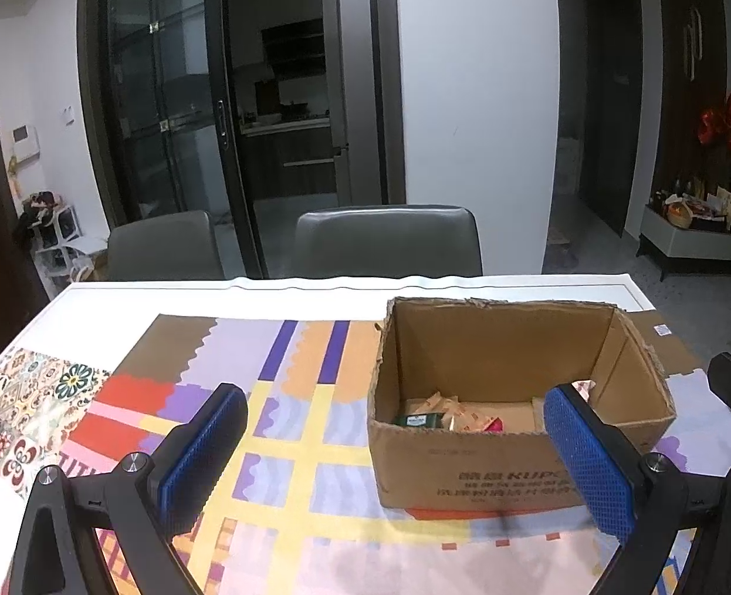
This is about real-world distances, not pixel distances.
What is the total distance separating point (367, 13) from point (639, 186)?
7.215 feet

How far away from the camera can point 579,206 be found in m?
2.889

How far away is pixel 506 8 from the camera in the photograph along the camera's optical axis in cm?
89.1

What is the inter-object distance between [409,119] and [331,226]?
0.727 metres

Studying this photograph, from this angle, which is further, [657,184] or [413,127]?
[657,184]

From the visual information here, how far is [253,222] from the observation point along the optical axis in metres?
1.640

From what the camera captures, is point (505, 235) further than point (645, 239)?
No

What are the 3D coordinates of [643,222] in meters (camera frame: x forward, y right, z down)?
(1.920, 1.915, -0.509)

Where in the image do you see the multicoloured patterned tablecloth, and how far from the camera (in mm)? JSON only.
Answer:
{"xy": [294, 448], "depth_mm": 382}

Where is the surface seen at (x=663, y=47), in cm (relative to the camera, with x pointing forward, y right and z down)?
(125.2, 184.2, -157.8)

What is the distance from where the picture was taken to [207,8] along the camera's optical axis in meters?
1.036

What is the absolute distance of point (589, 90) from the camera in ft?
8.053

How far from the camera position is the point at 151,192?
5.188ft

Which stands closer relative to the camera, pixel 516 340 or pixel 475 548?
pixel 475 548

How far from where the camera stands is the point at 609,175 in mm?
2418

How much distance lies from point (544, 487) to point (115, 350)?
691mm

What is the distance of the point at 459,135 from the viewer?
3.921 feet

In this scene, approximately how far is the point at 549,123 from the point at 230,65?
1.332 m
